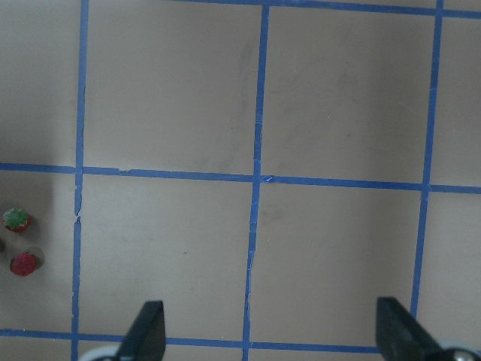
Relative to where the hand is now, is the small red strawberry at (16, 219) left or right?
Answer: Left, as far as I can tell.
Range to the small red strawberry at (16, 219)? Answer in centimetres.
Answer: Roughly 45.5 cm from the viewpoint.
